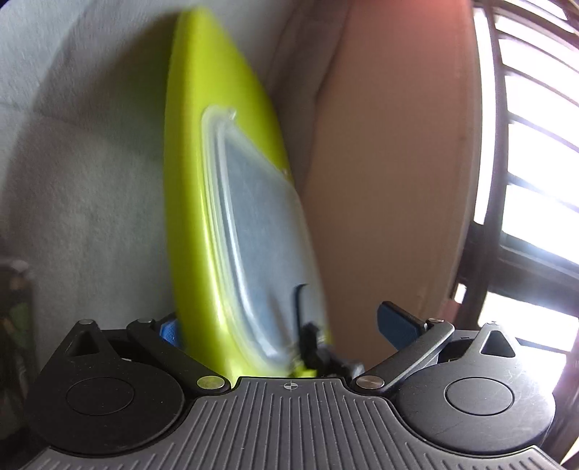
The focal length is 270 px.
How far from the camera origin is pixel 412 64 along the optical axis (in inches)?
15.54

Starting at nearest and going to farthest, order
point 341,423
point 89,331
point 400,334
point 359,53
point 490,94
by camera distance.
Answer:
1. point 341,423
2. point 89,331
3. point 400,334
4. point 490,94
5. point 359,53

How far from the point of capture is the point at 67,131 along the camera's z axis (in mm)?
131

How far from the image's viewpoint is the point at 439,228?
1.216 ft

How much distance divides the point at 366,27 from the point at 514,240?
50.7cm

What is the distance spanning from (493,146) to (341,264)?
33.6 centimetres

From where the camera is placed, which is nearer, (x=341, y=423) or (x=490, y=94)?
(x=341, y=423)

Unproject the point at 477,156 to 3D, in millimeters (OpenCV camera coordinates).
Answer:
(304, -132, 346)

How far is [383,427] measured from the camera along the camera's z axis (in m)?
0.046

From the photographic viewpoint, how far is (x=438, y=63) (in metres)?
0.376

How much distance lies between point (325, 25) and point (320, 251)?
406 millimetres

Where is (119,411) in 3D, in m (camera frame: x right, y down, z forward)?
(-0.039, 0.040, 0.044)

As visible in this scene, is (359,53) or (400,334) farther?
(359,53)

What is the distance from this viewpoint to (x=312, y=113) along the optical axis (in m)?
0.402

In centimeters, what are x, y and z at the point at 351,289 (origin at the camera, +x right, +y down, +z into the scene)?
(9.9, 8.1, 41.8)

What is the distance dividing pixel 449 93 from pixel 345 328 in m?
0.451

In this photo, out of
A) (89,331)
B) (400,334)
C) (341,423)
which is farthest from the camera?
(400,334)

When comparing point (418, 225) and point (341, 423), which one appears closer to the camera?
point (341, 423)

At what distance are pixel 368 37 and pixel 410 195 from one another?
339 mm

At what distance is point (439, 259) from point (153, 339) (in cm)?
40.0

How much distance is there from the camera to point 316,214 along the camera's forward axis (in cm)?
43.8

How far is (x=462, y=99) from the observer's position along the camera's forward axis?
1.178ft

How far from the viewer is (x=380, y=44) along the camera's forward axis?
16.40 inches
